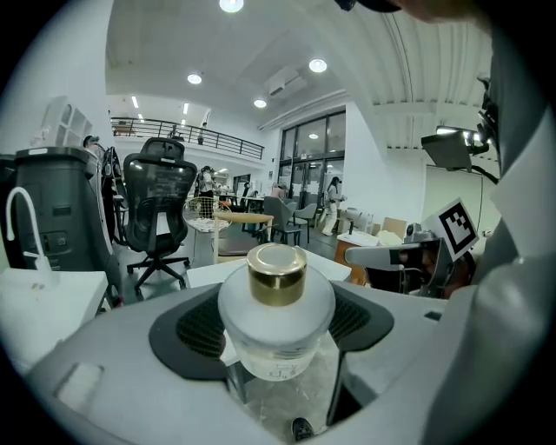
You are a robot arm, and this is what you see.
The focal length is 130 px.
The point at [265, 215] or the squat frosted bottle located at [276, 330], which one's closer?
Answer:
It's the squat frosted bottle located at [276, 330].
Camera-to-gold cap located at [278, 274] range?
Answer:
The camera is 0.05 m from the gold cap located at [278, 274].
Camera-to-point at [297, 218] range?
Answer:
About 2.32 m from the camera.
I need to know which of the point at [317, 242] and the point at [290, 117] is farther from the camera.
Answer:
The point at [290, 117] lies farther out.
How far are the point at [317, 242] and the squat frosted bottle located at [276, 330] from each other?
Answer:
Straight line: 2.81 m.
